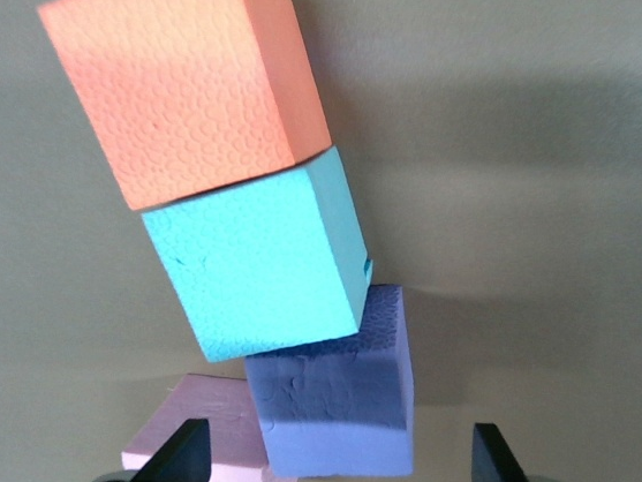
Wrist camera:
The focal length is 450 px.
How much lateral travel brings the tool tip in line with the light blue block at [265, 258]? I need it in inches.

From here, 1.0 inches left.

